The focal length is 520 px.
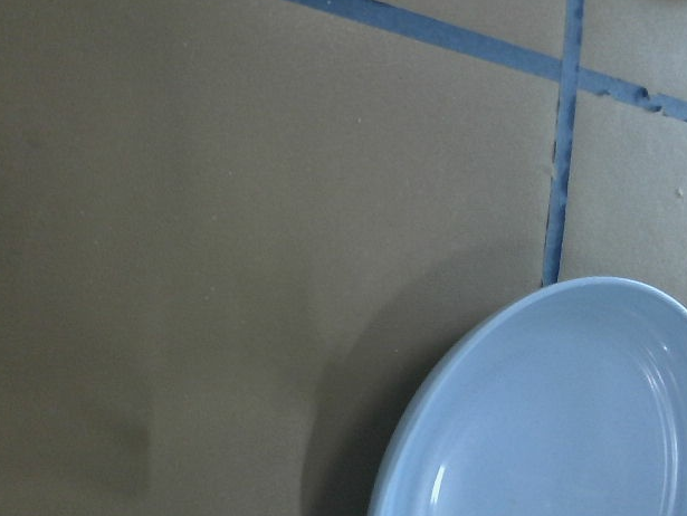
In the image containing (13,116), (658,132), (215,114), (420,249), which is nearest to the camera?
(13,116)

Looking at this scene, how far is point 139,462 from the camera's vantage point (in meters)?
0.162

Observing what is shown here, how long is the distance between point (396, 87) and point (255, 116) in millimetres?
55

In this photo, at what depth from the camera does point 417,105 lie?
0.647ft

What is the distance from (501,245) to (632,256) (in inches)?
3.10

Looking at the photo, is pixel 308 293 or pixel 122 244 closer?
pixel 122 244

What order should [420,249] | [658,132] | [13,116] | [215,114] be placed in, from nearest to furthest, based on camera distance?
1. [13,116]
2. [215,114]
3. [420,249]
4. [658,132]

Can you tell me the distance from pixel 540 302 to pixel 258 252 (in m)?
0.108

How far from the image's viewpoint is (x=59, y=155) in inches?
5.97

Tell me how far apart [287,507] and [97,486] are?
63mm

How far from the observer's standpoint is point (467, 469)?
0.661 ft

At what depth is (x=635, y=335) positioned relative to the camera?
0.759 ft

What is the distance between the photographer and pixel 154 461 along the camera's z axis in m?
0.164

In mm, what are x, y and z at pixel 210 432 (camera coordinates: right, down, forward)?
(-44, 57, 170)

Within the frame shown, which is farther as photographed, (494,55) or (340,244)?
(494,55)

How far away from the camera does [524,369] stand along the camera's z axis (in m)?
0.213

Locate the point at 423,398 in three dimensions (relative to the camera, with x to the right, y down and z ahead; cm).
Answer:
(2.7, 4.8, 17.6)

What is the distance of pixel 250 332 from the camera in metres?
0.175

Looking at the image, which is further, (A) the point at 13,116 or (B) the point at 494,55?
(B) the point at 494,55

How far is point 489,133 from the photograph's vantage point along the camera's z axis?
0.692 feet

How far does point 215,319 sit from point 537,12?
182 mm

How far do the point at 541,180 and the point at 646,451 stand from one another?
0.141m

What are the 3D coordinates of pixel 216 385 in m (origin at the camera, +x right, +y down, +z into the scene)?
(-0.042, 0.042, 0.171)
